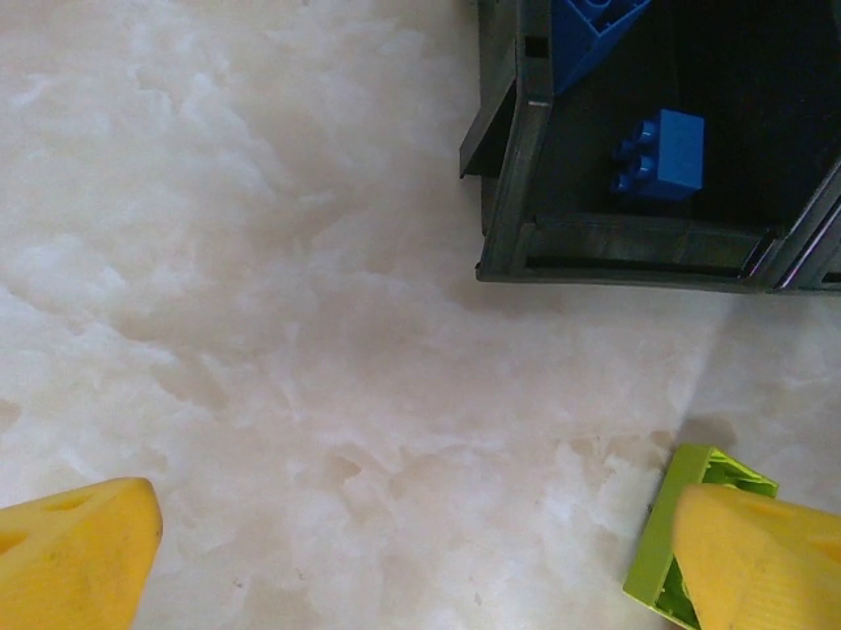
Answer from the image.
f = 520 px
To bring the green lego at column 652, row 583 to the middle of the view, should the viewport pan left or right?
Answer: right
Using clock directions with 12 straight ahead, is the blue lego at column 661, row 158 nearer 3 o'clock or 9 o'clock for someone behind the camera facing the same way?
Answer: 3 o'clock
